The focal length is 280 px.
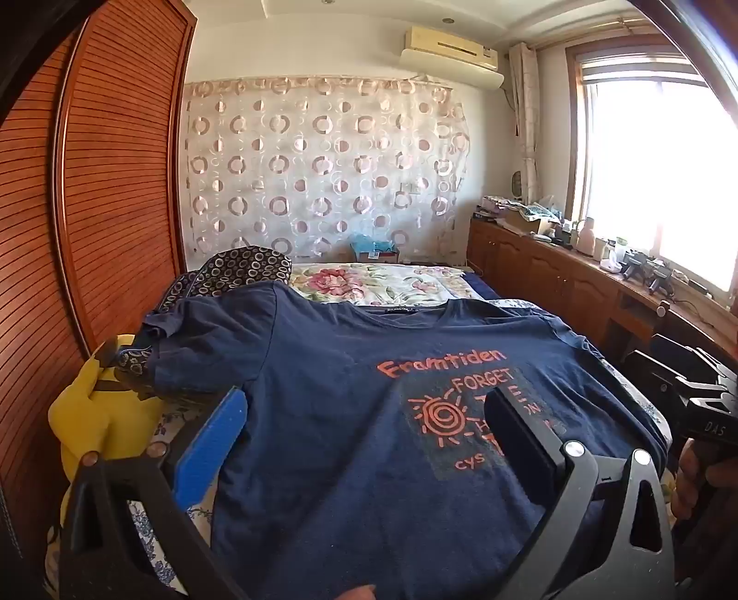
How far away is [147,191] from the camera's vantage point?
30.72 inches

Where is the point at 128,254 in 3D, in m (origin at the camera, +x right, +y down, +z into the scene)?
(-0.818, -0.183, 0.707)

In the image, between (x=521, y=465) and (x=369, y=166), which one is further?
(x=369, y=166)

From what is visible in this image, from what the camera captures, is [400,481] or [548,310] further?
[548,310]

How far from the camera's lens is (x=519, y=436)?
7.6 centimetres

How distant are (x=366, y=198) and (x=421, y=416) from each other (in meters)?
2.00

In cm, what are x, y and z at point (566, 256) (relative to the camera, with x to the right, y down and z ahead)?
(111.6, -28.5, 127.8)

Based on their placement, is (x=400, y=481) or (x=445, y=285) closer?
(x=400, y=481)

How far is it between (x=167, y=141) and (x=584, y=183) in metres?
2.50

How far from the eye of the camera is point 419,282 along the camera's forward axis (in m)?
1.39

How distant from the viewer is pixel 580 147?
1.33 metres

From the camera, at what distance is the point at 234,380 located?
235 millimetres

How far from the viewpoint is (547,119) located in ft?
4.98

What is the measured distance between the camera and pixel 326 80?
1579mm

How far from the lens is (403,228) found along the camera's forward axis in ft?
7.15

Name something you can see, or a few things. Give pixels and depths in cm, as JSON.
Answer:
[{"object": "floral pillowcase", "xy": [369, 281], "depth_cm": 134.3}, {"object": "dotted dark cloth", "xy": [240, 270], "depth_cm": 41.2}, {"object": "navy T-shirt", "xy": [332, 378], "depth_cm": 31.8}]

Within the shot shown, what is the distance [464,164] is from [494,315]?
2016mm

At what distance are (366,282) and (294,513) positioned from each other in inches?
46.82
